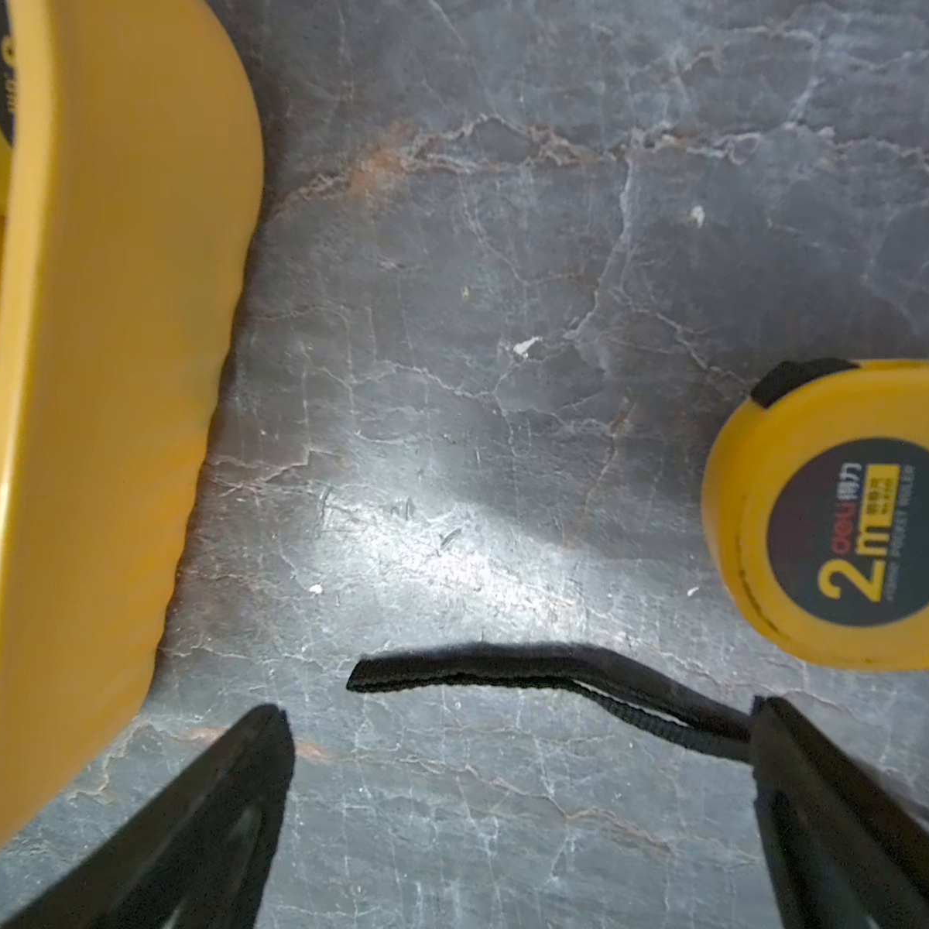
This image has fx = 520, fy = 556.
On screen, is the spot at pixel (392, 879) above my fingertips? no
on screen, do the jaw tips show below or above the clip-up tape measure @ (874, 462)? below
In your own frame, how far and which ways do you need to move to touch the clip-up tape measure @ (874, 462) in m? 0.066 m to the right, 0.043 m up, 0.023 m forward
